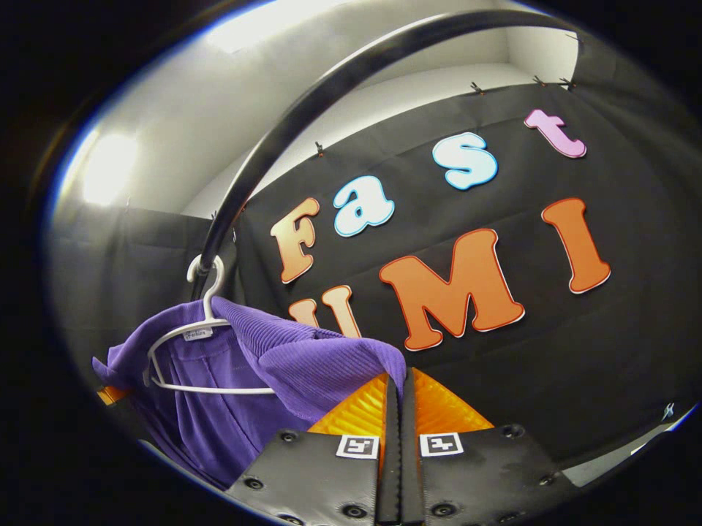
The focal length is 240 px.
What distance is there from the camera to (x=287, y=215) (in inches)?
39.84

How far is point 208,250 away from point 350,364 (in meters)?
0.212

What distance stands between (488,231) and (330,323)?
1.986 feet

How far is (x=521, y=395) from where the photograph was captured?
44.7cm

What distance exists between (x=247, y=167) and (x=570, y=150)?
1.031 m

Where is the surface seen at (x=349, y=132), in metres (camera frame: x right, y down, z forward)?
(-0.049, -0.950, 1.300)

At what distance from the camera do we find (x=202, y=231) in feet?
3.447

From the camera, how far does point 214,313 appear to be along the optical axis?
0.810 feet

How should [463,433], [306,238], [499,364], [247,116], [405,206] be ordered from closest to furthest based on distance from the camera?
[463,433] < [499,364] < [405,206] < [306,238] < [247,116]

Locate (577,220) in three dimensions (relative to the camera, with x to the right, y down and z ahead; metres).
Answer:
(0.665, -0.159, 0.445)

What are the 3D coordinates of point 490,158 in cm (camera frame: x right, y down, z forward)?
(46.7, -42.8, 64.1)

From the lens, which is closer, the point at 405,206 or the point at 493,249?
the point at 493,249

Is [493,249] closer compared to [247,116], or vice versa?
[493,249]

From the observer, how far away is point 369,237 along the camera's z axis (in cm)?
78.4

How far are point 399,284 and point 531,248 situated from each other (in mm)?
416

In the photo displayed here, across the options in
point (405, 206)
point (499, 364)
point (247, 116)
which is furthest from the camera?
point (247, 116)

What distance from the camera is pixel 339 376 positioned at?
0.137m

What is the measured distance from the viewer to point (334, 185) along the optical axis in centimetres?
94.4

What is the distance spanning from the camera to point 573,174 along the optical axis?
1.525 feet

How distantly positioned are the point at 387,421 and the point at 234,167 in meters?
2.702

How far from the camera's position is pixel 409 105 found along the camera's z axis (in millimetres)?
1176

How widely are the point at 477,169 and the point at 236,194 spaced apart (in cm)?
77.0

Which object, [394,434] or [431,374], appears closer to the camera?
[394,434]
